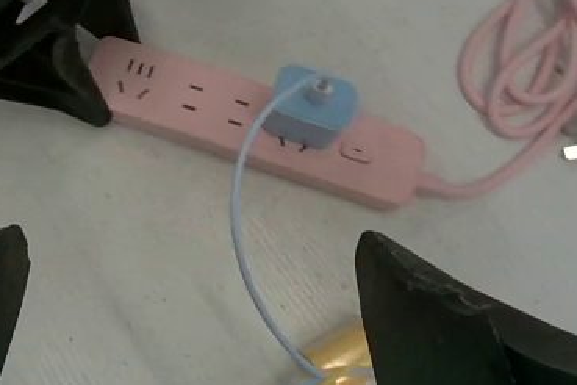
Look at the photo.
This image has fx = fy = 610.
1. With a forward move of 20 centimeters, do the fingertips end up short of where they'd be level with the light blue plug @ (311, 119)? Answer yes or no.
no
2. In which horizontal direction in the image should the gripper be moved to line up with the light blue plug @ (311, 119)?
right
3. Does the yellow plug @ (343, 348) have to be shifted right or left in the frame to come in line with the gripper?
left
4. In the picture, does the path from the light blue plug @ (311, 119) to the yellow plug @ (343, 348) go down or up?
down
